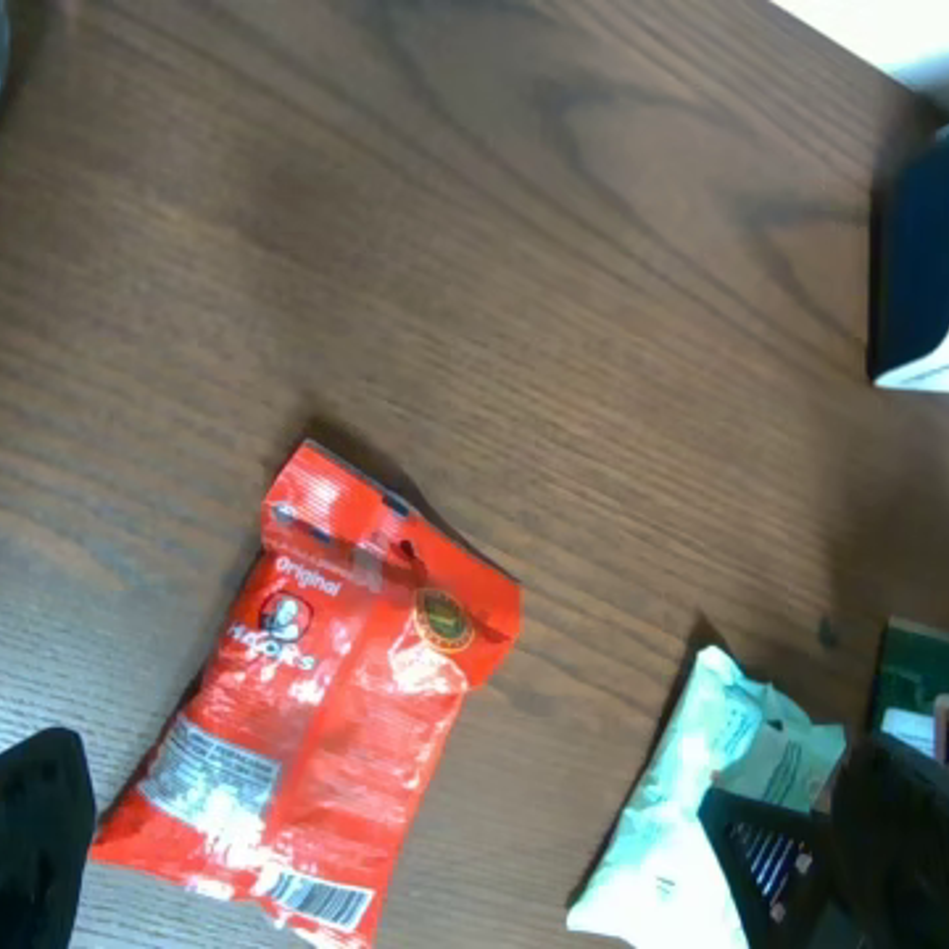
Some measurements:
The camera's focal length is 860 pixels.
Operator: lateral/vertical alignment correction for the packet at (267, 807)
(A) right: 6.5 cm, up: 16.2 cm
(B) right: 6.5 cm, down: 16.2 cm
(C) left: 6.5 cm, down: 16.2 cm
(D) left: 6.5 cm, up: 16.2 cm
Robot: C
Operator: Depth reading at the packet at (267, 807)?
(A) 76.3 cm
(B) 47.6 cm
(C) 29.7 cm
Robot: C
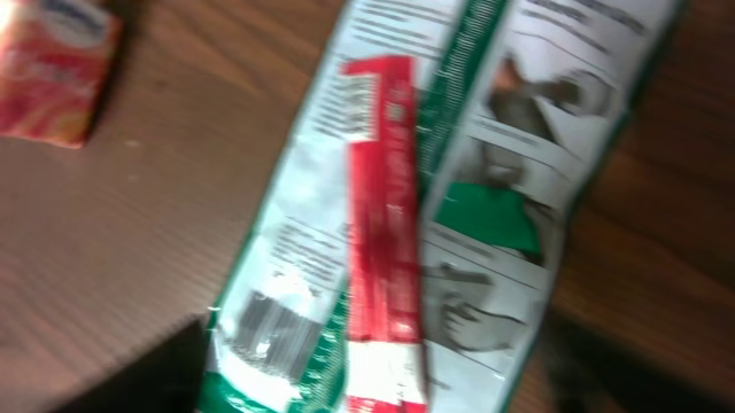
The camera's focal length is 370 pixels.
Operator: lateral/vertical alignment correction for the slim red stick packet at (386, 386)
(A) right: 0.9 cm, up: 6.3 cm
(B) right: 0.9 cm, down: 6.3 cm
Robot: B
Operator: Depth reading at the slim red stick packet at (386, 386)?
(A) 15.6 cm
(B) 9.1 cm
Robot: A
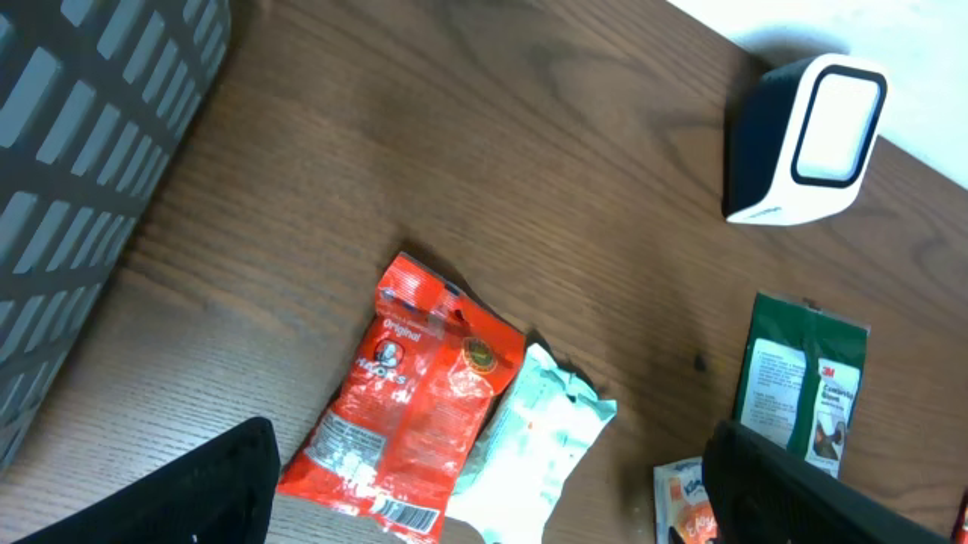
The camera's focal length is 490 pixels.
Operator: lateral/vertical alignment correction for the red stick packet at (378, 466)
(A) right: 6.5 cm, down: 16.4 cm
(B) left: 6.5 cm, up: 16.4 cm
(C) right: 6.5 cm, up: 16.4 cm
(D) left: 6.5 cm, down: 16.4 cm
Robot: D
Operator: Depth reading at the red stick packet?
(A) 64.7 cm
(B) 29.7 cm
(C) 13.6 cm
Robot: B
